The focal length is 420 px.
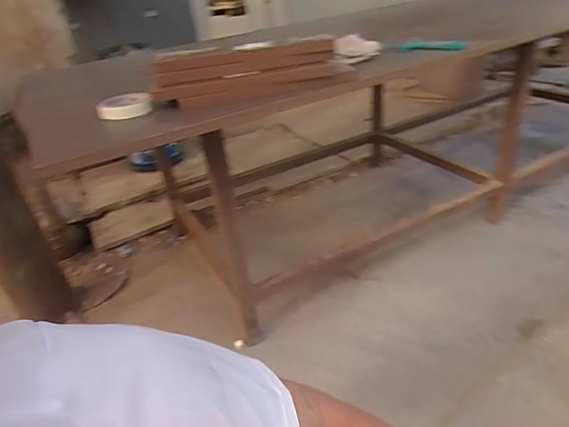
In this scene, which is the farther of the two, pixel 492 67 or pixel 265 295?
pixel 492 67

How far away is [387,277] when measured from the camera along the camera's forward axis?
1.274 meters

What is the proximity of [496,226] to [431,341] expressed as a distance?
58.1 centimetres

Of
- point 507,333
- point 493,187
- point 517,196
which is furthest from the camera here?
point 517,196

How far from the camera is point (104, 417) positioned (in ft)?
0.564

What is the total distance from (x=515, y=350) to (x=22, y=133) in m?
1.506

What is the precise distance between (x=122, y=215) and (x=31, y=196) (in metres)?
0.394

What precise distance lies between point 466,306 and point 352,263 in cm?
33.5

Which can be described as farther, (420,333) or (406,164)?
(406,164)

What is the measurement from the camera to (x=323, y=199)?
5.443 ft

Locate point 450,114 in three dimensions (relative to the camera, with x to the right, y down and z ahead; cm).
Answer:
(80.0, -47.7, 200.1)

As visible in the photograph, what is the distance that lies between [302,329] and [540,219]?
93.5 centimetres

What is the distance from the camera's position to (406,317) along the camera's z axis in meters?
1.140

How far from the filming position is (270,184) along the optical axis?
66.90 inches

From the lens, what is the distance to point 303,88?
74.6 centimetres

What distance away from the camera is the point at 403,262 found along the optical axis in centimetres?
133.2

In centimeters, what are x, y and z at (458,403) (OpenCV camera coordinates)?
(38.1, 41.5, 90.8)

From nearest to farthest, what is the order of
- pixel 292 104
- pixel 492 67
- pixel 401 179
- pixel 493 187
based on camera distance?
pixel 292 104 → pixel 493 187 → pixel 401 179 → pixel 492 67

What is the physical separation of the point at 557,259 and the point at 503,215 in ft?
0.828

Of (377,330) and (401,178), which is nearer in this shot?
(377,330)

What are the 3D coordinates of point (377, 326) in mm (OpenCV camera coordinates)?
(251, 304, 1122)

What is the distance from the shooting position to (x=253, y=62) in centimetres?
74.7

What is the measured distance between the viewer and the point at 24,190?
1.261 meters
